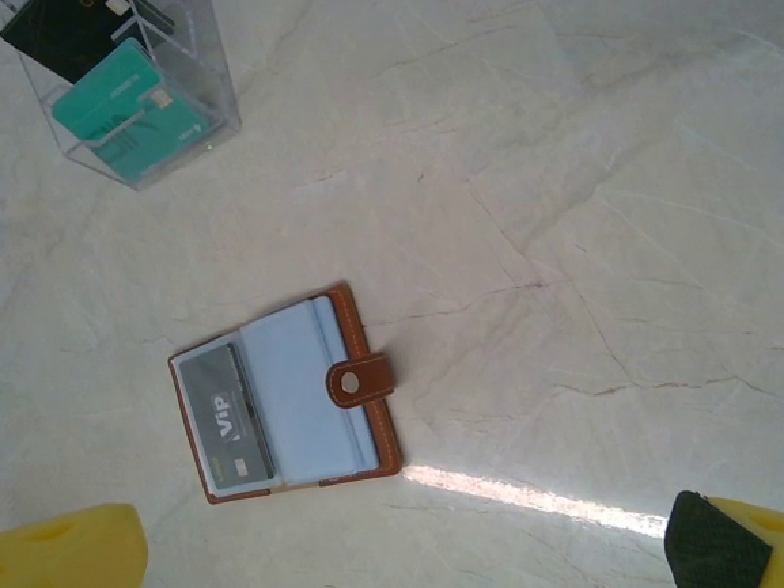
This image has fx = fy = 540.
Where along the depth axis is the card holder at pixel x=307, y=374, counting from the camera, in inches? About 11.5 inches from the camera.
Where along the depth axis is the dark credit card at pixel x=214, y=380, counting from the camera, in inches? About 13.1 inches from the camera.
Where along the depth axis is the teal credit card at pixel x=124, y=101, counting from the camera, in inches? About 11.7 inches from the camera.
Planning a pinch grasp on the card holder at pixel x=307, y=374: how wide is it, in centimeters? roughly 9.9 centimeters
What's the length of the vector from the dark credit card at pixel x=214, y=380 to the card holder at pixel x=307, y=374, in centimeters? Approximately 7.7 centimeters.
